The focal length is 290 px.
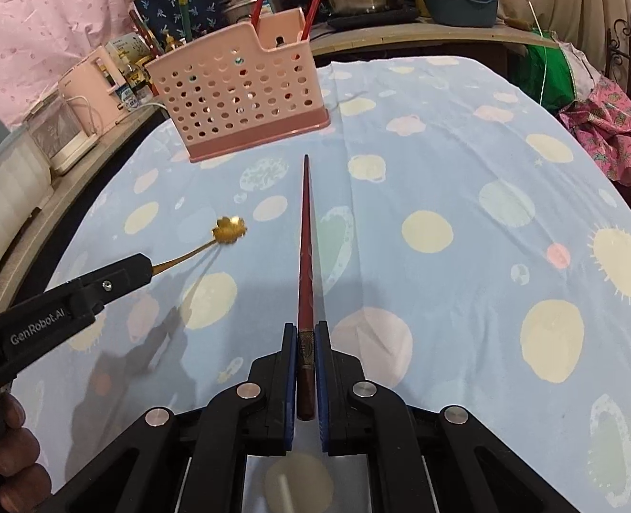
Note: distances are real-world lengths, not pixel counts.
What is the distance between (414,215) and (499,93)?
0.923 ft

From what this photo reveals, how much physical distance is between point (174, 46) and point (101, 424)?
1.29m

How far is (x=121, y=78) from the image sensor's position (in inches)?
23.14

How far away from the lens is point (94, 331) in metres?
0.21

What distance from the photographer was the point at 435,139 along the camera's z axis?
0.25 m

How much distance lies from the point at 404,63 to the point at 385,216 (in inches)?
15.90

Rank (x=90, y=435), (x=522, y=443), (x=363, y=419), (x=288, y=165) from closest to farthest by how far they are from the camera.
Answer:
1. (x=363, y=419)
2. (x=522, y=443)
3. (x=90, y=435)
4. (x=288, y=165)

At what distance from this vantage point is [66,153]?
51.9 cm

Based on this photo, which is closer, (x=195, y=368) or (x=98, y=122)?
(x=195, y=368)

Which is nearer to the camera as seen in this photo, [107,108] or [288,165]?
[288,165]

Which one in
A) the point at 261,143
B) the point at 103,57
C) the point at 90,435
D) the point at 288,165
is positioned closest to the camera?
the point at 90,435

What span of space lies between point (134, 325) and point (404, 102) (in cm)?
36.9

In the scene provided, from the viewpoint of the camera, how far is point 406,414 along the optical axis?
0.06m

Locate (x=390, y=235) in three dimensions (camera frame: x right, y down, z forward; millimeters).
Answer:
(50, -14, 192)

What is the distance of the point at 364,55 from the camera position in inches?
23.93

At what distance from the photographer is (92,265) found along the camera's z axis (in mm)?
273

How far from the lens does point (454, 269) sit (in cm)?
16.3

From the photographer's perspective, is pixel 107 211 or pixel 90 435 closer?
pixel 90 435

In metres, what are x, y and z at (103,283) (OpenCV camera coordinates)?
(-0.105, 0.013, 0.119)

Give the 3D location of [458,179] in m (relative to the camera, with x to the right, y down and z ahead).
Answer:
(0.113, -0.061, 0.209)

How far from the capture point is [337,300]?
17.2 cm

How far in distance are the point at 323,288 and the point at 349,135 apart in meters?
0.18

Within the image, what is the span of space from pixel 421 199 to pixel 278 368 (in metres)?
0.17
